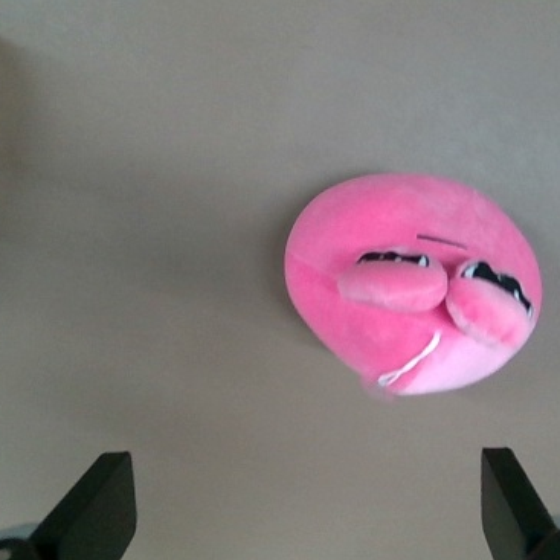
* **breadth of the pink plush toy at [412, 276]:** 17.2 cm.
